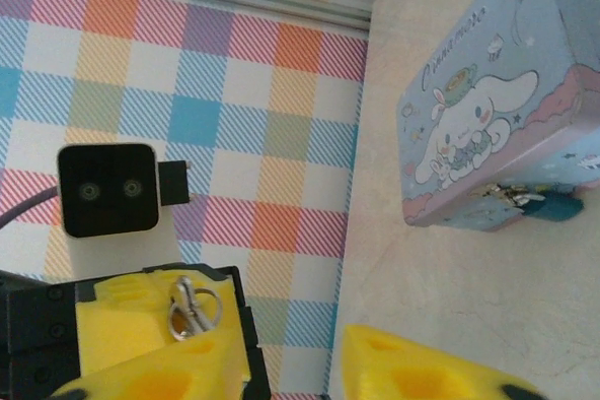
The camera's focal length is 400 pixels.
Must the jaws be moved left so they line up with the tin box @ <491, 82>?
nope
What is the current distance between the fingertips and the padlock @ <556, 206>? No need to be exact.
approx 24 cm
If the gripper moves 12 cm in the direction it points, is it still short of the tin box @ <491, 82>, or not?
yep
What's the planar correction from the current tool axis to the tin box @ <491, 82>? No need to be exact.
13 cm to the right / 3 cm up
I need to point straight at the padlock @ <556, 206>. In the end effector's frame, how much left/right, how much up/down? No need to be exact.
17 cm to the right / 5 cm down
